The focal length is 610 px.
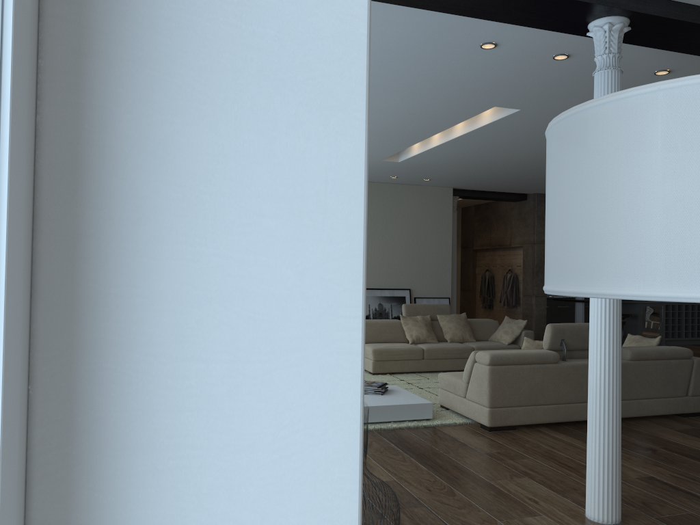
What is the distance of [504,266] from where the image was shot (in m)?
12.8

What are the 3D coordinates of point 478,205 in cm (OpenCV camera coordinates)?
(289, -129, 1368)

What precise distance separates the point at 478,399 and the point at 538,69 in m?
2.89

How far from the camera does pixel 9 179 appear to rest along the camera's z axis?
456mm

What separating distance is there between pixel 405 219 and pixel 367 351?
10.5 ft

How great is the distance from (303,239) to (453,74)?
455 cm

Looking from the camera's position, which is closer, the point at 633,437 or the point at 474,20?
the point at 474,20

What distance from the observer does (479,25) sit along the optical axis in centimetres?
388

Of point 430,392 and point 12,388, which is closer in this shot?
point 12,388

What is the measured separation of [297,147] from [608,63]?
343 cm

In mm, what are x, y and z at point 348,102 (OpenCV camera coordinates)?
(-1, -172, 655)

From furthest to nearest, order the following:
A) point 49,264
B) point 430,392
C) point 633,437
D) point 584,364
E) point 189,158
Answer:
point 430,392, point 584,364, point 633,437, point 189,158, point 49,264

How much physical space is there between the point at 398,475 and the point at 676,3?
342 centimetres

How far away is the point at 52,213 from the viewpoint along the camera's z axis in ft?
1.85

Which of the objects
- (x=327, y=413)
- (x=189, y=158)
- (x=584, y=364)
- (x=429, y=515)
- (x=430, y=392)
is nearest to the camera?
(x=189, y=158)

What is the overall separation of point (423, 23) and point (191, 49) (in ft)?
11.7

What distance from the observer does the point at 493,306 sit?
13148 millimetres

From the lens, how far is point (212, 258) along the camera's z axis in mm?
608

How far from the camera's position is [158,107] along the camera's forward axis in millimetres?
593

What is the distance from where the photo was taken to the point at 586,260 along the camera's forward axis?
1.13 m

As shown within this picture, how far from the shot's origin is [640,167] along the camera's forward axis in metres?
1.04

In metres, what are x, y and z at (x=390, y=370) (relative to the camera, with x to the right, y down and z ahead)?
(0.56, 1.47, 8.27)

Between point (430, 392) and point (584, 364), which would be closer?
point (584, 364)
